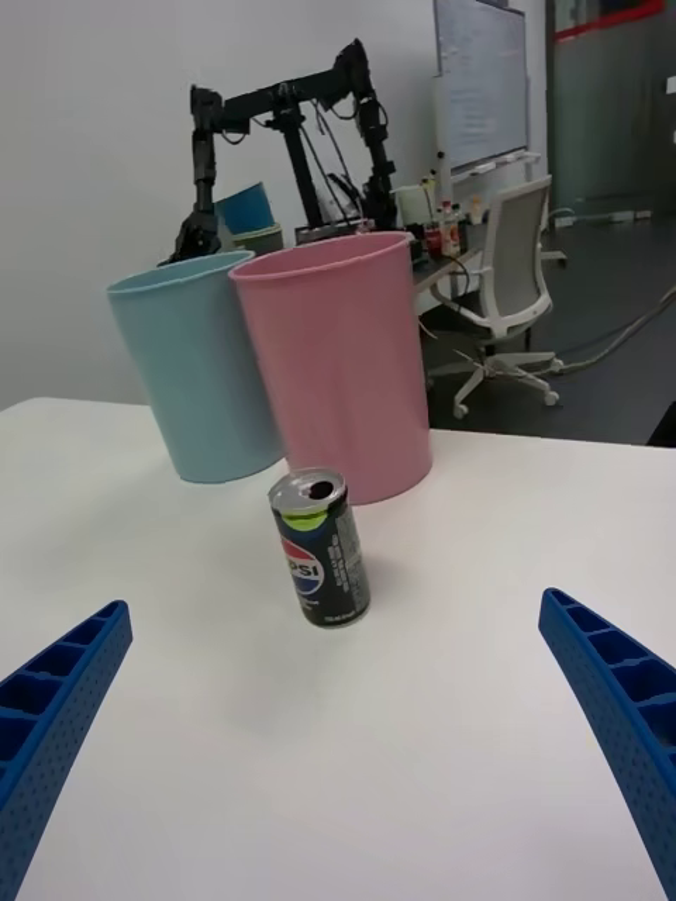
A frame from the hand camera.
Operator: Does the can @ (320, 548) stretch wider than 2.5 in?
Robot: no
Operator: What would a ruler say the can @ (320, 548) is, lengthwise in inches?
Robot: 4 in
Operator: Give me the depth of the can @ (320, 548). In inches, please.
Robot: 14 in
